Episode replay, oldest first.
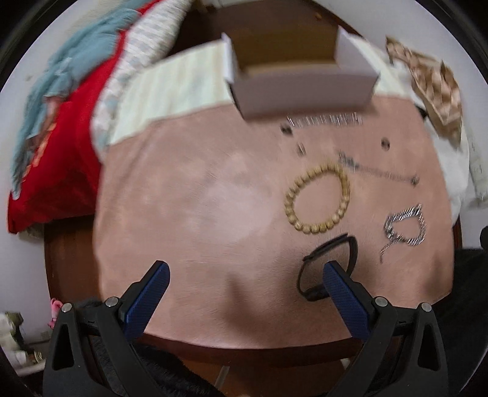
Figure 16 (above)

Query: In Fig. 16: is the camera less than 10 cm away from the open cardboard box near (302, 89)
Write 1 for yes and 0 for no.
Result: 0
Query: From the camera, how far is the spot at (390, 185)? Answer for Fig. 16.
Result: I'd estimate 17.4 cm.
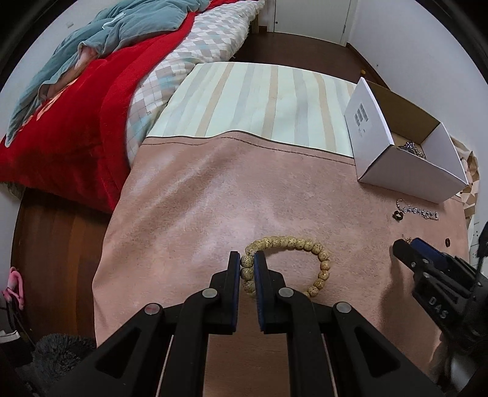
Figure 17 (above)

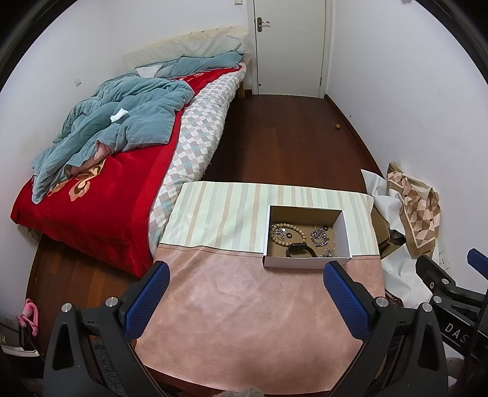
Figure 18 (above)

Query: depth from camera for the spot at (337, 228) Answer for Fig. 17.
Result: 16.3 cm or so.
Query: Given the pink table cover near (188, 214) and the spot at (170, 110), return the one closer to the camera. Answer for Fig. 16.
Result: It looks like the pink table cover near (188, 214) is nearer.
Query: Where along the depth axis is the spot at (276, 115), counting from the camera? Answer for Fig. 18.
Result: Approximately 166.9 cm.
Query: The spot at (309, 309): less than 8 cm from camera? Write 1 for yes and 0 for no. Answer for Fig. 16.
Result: 0
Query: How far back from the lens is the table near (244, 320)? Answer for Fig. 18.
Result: I'd estimate 32.5 cm.
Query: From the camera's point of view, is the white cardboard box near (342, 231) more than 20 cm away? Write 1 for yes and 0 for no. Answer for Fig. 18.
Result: 1
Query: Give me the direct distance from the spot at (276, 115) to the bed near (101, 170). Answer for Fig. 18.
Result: Roughly 160.5 cm.
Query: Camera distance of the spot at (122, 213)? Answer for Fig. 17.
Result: The depth is 16.7 cm.
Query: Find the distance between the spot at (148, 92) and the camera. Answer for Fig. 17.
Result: It's about 20.4 cm away.
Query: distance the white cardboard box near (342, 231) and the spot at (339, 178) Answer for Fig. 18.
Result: About 90.4 cm apart.
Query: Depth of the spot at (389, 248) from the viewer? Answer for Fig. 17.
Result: 15.3 cm from the camera.
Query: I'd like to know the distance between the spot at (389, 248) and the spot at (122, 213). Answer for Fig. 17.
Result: Somewhere around 28.7 cm.
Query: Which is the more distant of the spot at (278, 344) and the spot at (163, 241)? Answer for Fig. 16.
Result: The farther one is the spot at (163, 241).
